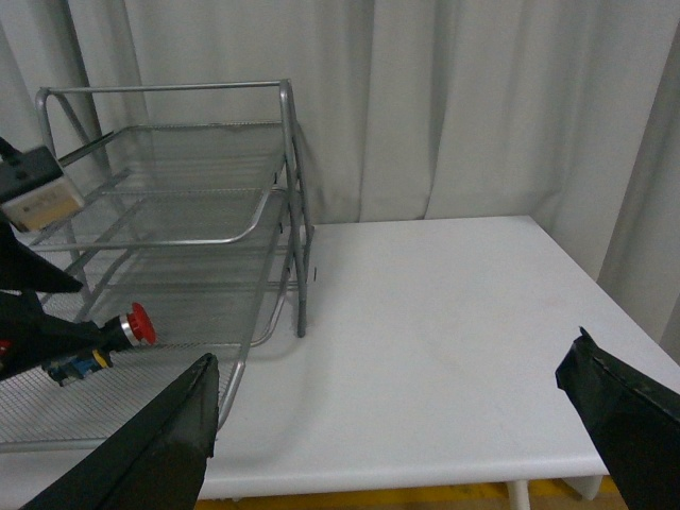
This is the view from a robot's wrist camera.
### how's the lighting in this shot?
it's fairly even, and bright enough to see the scene clearly.

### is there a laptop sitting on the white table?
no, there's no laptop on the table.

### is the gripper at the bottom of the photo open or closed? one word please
open

### How much is the distance from the rack at (286, 160) to the spot at (657, 463)?
45.9 centimeters.

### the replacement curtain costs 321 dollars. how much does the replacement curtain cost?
it costs 321 dollars.

